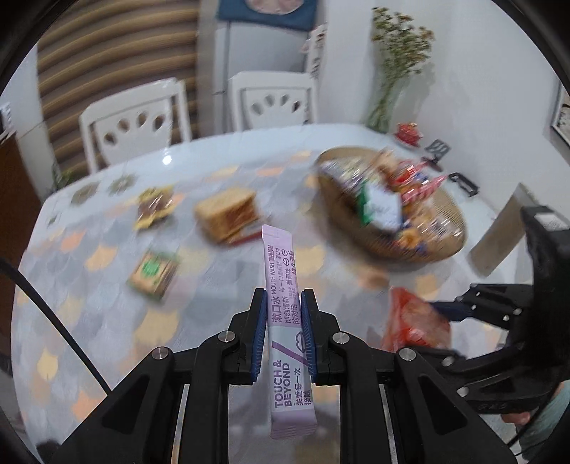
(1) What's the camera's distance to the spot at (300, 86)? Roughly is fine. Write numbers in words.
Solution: Seventy centimetres.
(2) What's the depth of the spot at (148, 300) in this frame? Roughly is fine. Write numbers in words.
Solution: Twenty-one centimetres.
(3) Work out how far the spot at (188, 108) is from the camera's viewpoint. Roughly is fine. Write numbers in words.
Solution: One hundred thirty-four centimetres.
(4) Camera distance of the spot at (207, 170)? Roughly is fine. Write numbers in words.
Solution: Forty-one centimetres.
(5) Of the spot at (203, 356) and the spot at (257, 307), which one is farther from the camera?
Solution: The spot at (257, 307).
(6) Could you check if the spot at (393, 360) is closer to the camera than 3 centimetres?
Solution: No.
